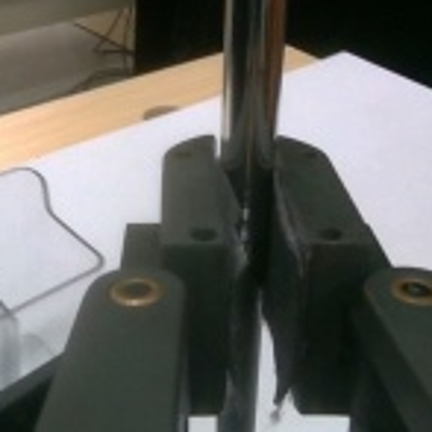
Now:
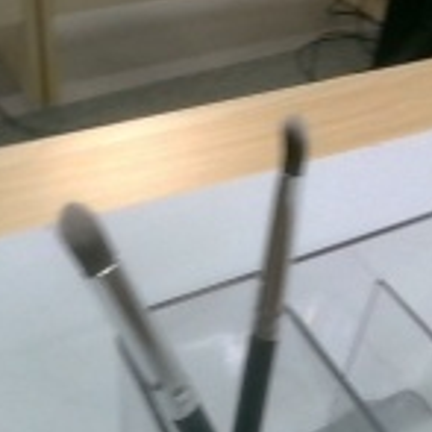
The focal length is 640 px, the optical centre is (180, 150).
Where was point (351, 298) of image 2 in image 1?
out of view
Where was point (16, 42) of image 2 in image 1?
out of view
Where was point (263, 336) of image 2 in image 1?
out of view
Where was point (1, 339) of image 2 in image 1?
out of view
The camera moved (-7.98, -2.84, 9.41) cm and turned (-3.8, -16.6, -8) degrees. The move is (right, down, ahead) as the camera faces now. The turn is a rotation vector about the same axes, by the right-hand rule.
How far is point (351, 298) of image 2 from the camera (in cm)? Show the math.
Same point in image 1: out of view, so can't triangulate
Estimated depth ≈ 18.3 cm
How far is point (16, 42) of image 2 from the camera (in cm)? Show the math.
Same point in image 1: out of view, so can't triangulate
Estimated depth ≈ 155.0 cm
